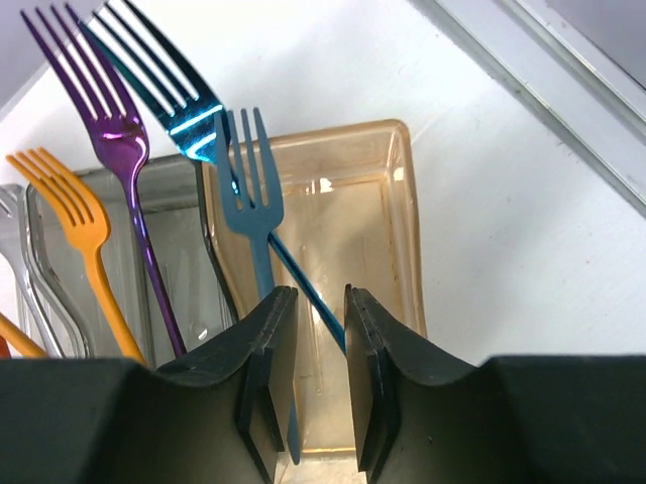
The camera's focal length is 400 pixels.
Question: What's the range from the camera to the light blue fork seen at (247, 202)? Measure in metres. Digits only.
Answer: 0.15

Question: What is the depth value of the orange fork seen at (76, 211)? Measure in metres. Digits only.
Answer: 0.17

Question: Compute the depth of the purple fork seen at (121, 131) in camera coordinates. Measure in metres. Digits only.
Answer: 0.15

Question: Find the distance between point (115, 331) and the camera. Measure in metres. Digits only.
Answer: 0.18

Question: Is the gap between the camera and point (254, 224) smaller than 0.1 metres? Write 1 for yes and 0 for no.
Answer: 0

